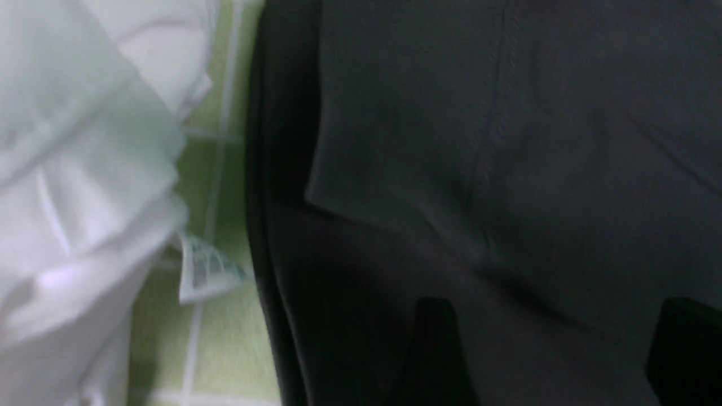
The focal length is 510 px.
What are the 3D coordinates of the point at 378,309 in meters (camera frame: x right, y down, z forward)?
(0.005, 0.031, 0.157)

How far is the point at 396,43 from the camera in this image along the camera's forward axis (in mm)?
152

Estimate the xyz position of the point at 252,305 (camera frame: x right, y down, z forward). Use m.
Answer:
(-0.033, 0.029, 0.154)

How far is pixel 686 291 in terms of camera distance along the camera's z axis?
0.562ft

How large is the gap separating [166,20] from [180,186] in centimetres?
5.1

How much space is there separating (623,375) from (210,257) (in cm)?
14.0

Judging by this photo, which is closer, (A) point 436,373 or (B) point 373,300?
(A) point 436,373

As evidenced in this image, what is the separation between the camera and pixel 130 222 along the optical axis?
0.09 metres

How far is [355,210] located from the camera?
0.15 m

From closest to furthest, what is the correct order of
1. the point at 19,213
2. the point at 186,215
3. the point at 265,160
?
the point at 19,213
the point at 186,215
the point at 265,160

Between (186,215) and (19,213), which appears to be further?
(186,215)

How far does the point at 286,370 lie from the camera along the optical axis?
0.506 feet

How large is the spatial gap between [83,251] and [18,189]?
15mm

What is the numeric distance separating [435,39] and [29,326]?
12.6 cm

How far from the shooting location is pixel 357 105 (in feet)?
0.49

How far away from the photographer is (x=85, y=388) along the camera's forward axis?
0.443ft

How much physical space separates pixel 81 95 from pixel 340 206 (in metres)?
0.08

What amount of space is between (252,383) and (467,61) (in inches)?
4.66

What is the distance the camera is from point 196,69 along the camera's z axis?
0.12 metres

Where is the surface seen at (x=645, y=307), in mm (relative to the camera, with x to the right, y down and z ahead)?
(94, 32, 170)

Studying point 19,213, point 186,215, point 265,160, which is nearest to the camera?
point 19,213

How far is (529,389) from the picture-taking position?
0.546ft

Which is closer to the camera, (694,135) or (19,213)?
(19,213)
